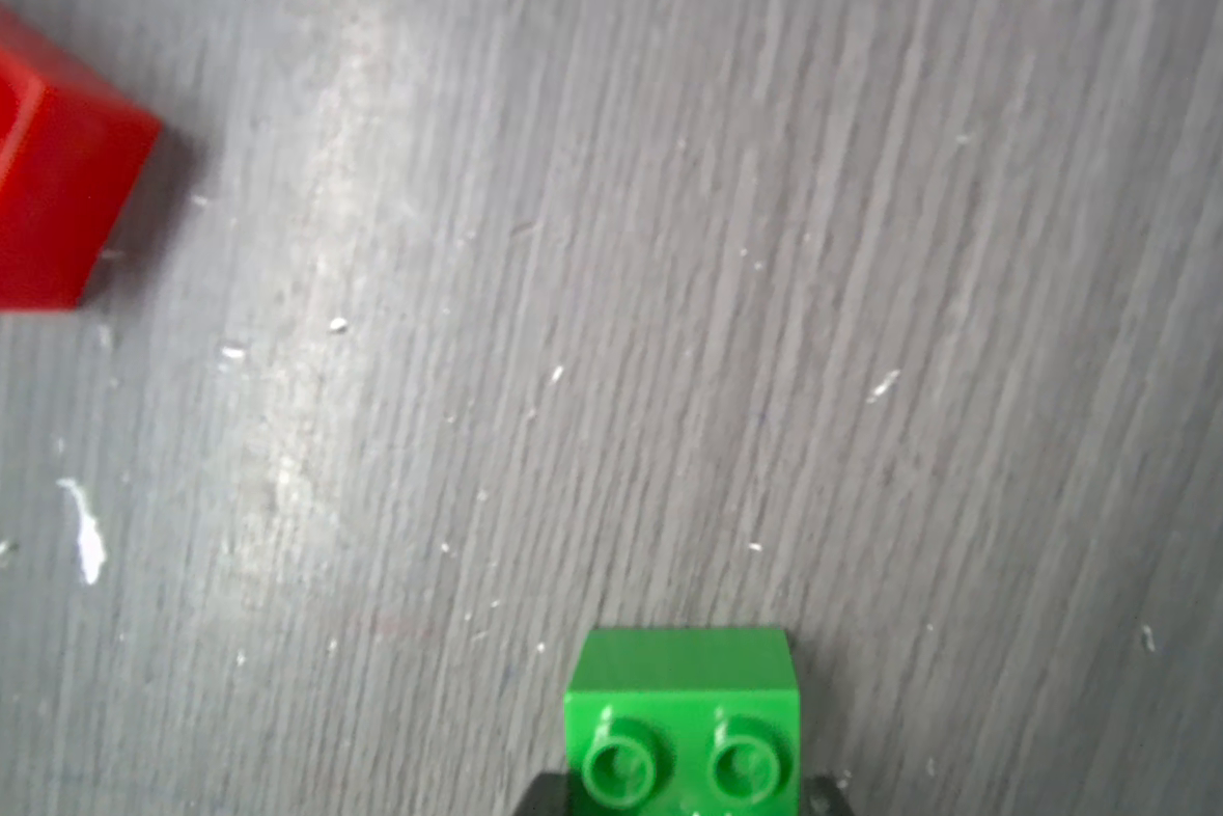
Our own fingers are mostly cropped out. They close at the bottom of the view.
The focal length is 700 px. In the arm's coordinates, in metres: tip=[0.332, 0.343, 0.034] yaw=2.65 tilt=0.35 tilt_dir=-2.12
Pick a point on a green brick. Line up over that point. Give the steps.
Green brick: at (681, 701)
Where the gripper would land: (716, 808)
Offset right in the image ≈ -0.005 m
Offset up in the image ≈ 0.016 m
Image right, in the arm's axes = (cos(yaw), sin(yaw)) = (cos(2.65), sin(2.65)) = (-0.882, 0.472)
Image up, in the arm's axes = (-sin(yaw), cos(yaw)) = (-0.472, -0.882)
Move = offset right × image right + offset up × image up = -0.005 × (-0.882, 0.472) + 0.016 × (-0.472, -0.882) = (-0.003, -0.016) m
Goal = tip + move = (0.332, 0.343) + (-0.003, -0.016) = (0.329, 0.327) m
Length of the move = √((-0.003)² + (-0.016)²) = 0.016 m
Lined up before moving (within 0.02 m)? 0.016 < 0.02, so yes
